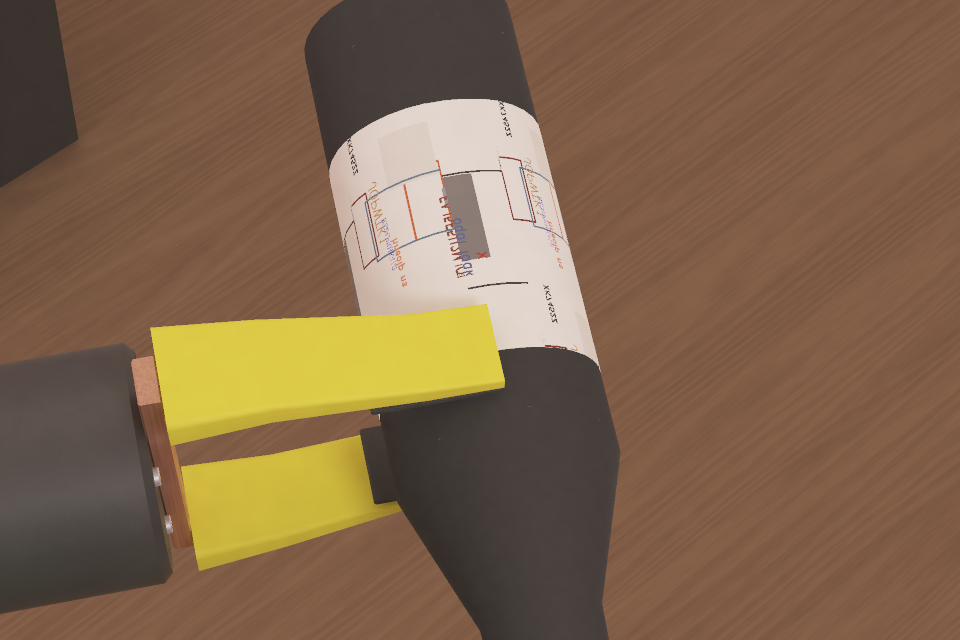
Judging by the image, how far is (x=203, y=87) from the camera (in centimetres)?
231.6

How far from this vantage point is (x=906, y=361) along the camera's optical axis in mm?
2131

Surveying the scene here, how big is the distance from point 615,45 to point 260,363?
1793mm

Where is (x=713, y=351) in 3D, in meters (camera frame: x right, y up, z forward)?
(0.204, -0.028, 2.134)

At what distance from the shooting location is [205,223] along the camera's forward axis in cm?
221.3

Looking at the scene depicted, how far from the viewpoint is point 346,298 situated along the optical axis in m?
2.163

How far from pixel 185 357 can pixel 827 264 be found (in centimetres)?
164.8

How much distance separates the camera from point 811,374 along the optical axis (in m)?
2.120

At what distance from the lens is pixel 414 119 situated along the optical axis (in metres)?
0.650

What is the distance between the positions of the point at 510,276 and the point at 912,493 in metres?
1.467

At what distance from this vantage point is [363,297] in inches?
25.55

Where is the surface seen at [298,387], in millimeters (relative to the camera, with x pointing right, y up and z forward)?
(-44, -17, 597)

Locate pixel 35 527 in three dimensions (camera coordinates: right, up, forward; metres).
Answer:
(-0.110, -0.051, 0.604)

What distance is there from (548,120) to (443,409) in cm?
169.4

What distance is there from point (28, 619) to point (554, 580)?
4.632ft

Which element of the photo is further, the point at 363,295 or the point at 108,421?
the point at 363,295

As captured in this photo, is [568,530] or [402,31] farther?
[402,31]

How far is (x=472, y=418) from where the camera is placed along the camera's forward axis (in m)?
0.614

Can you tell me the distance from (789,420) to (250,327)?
152.6cm

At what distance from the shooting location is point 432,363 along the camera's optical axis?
0.609 m
